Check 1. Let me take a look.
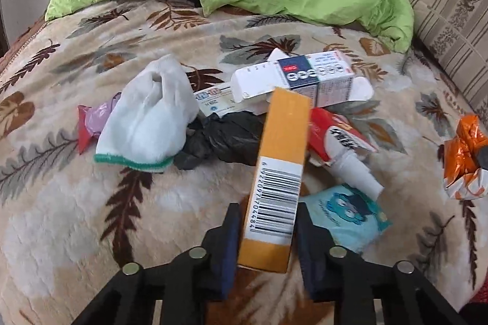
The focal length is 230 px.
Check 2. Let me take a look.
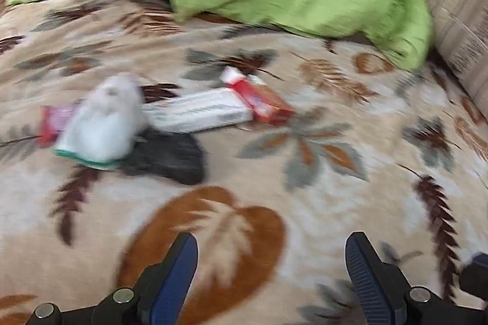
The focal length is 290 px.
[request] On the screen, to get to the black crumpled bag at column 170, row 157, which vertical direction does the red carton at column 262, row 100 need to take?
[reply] down
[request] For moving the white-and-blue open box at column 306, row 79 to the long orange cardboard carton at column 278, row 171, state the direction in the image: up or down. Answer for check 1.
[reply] down
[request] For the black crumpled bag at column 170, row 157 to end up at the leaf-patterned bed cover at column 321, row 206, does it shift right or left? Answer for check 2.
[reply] right
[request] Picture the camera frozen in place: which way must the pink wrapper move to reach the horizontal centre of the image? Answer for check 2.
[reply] right
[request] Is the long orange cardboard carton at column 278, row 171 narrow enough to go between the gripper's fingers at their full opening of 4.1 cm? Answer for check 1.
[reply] yep
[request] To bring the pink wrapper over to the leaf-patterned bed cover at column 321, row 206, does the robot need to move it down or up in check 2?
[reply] down
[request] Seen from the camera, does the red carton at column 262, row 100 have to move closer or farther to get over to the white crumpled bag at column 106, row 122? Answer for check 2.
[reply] closer
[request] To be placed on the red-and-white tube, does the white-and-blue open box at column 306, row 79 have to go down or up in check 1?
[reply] down
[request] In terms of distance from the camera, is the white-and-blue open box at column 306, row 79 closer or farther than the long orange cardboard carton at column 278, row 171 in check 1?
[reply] farther
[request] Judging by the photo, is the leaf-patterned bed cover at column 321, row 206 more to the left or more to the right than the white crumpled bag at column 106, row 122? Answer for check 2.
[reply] right
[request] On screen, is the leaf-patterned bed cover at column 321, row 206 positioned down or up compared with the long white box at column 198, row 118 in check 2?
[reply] down
